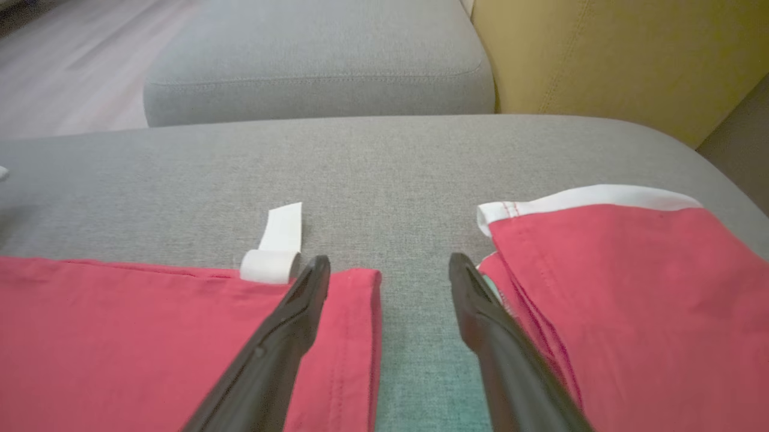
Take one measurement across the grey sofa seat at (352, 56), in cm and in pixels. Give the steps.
Physical span: about 51.0 cm
Endpoints: (153, 64), (484, 51)
Span in pixels = sqrt((484 - 153)^2 + (64 - 51)^2) = 331 px
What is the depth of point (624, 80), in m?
0.344
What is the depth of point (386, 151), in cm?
24.7
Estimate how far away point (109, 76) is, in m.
1.157
